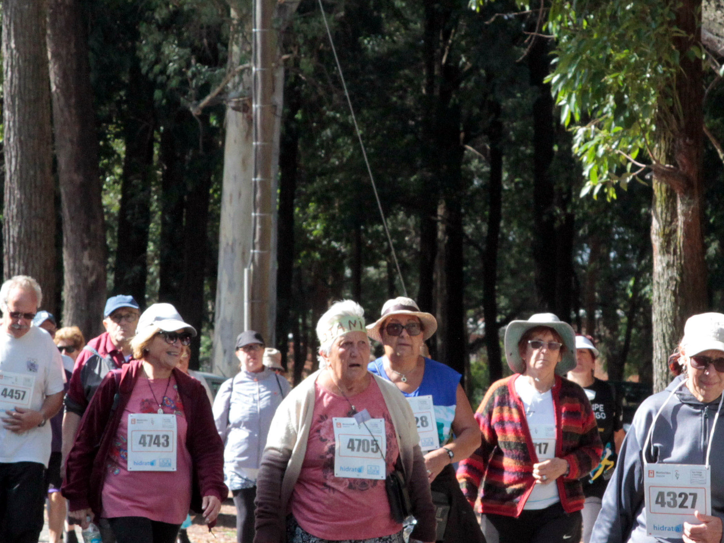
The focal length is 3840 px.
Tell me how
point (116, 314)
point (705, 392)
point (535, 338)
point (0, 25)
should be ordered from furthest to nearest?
point (0, 25)
point (116, 314)
point (535, 338)
point (705, 392)

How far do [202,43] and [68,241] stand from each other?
8.51m

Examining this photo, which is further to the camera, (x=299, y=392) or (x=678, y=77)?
(x=678, y=77)

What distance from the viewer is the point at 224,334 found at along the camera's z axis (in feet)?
166

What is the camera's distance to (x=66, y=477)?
1833cm

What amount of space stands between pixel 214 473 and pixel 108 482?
0.54 m

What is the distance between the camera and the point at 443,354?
3094 inches

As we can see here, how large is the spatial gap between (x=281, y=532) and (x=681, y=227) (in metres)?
12.6

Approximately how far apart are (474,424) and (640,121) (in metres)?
8.68

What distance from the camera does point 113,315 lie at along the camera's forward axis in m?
24.6

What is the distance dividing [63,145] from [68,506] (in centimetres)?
2856

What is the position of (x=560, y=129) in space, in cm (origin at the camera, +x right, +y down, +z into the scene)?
(392, -282, 7602)

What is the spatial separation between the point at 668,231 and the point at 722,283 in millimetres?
46548

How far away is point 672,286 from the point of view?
2808 cm

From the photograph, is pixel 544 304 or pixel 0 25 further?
pixel 544 304

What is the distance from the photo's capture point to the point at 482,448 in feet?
61.8

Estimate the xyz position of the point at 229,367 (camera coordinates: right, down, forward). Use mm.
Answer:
(-1676, 1221, 48670)

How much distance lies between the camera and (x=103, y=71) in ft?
199

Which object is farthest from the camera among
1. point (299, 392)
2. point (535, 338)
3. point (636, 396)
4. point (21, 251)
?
point (636, 396)

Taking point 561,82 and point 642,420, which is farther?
point 561,82

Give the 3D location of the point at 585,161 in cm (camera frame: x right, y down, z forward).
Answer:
(162, -80, 2782)

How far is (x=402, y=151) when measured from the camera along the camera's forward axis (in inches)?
3107

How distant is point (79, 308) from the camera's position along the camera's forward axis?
46.3m
